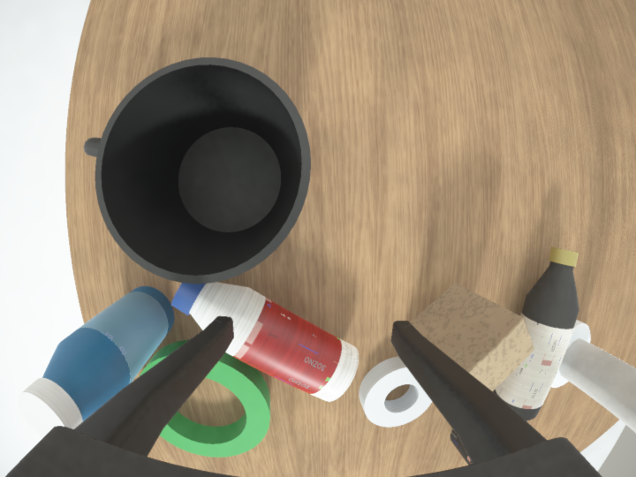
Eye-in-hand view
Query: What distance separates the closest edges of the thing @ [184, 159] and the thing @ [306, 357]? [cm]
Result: About 1.9 cm.
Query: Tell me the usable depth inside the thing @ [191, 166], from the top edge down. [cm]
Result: About 8.6 cm.
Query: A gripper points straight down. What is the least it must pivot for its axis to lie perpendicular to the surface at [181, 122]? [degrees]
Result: About 83 deg.
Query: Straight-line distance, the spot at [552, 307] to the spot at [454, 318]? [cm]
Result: About 10.6 cm.
